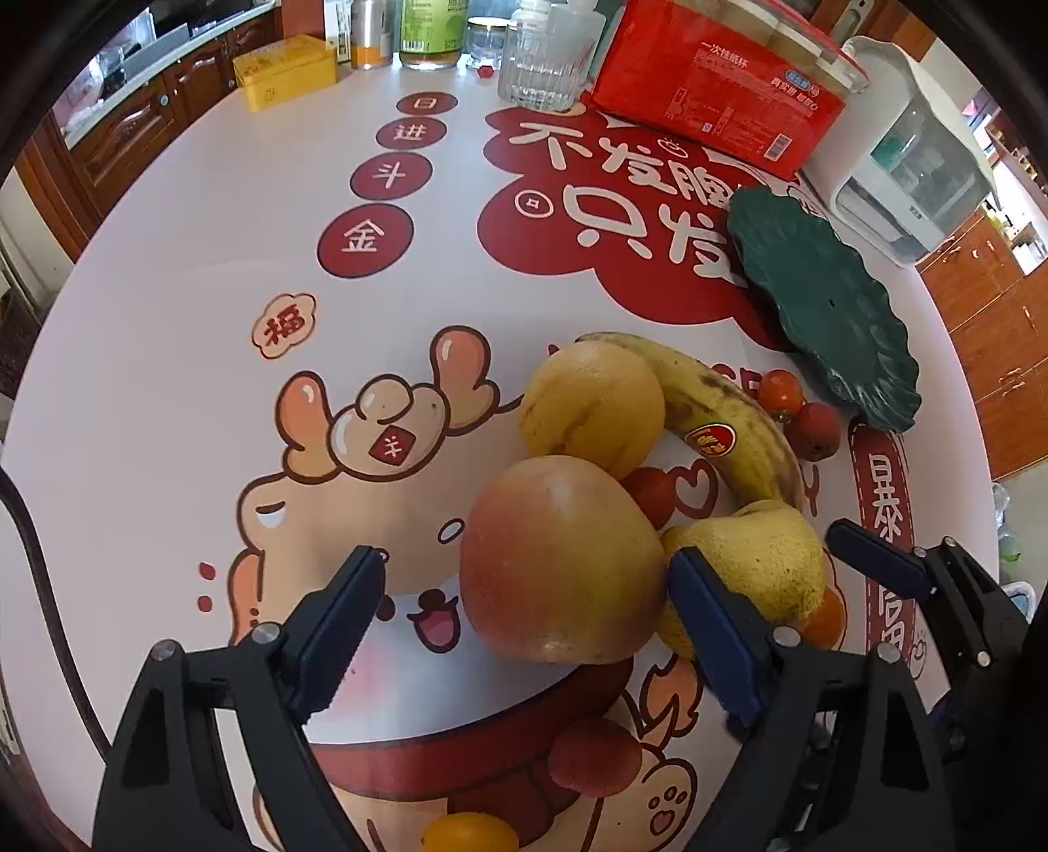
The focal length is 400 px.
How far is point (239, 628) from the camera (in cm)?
12.2
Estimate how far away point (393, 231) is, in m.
0.20
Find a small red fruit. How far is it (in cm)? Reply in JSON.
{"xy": [813, 433], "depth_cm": 17.7}
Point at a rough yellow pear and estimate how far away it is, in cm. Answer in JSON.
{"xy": [766, 551], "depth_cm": 10.6}
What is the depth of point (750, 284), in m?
0.24
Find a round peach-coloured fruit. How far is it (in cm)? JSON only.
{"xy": [595, 404], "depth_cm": 12.2}
